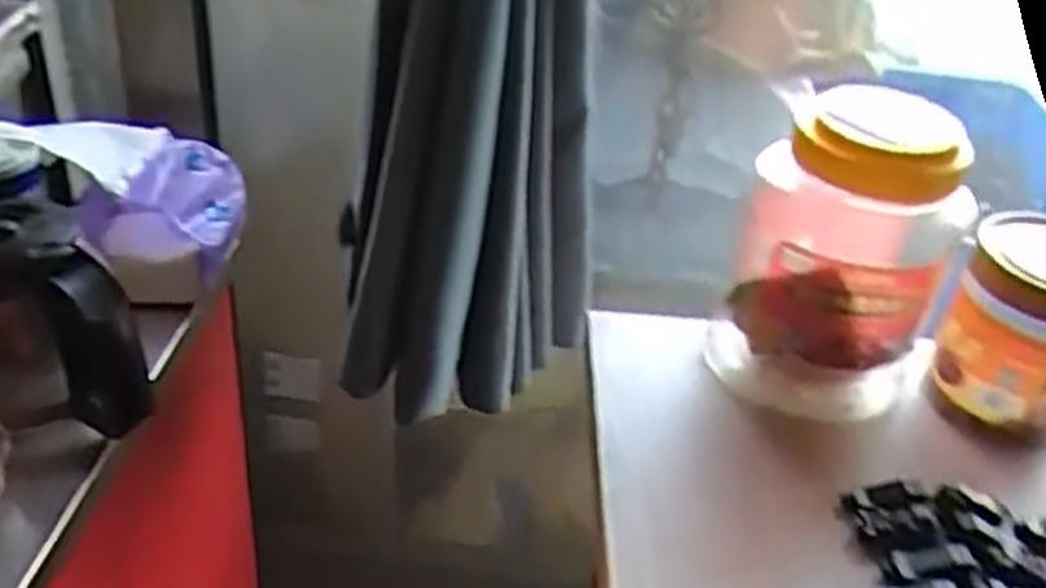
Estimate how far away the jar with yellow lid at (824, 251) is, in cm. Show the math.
Endpoints: (896, 88), (800, 416)
Real size ≈ 19.0 cm
Size in the image = √((896 - 800)² + (416 - 88)²) = 342 px
Focal length ≈ 960 px
Distance from the camera = focal length × real size / size in the image = 960 × 19.0 / 342 = 53.3 cm
